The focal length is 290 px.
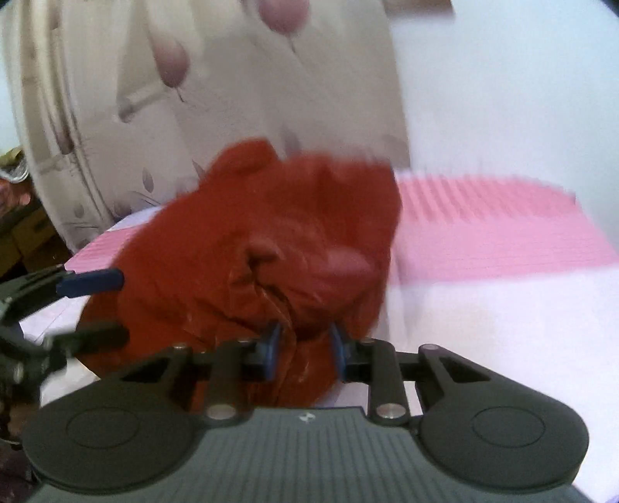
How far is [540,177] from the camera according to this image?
0.417 metres

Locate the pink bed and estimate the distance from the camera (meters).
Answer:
(484, 228), 0.335 meters

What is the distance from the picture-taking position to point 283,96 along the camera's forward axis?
48.3cm

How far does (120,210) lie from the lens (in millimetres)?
826

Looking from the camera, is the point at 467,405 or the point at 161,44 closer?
the point at 467,405

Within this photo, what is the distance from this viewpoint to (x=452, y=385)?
63 mm

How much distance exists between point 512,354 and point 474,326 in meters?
0.045

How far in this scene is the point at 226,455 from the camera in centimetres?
4.3

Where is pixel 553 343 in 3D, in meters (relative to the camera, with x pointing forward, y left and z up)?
(0.172, -0.204, -0.069)

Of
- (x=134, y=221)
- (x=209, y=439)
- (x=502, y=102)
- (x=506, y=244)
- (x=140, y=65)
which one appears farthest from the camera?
(x=134, y=221)

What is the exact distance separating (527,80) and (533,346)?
18.51 inches

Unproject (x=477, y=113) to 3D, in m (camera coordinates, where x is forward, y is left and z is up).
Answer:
(0.410, -0.302, 0.266)

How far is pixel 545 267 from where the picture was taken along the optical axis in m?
0.244

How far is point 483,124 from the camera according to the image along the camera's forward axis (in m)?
0.417

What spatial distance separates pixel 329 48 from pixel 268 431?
0.538 m

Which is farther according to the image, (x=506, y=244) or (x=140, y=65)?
(x=140, y=65)

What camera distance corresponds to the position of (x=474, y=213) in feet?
1.213

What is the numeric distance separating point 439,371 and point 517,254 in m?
0.293
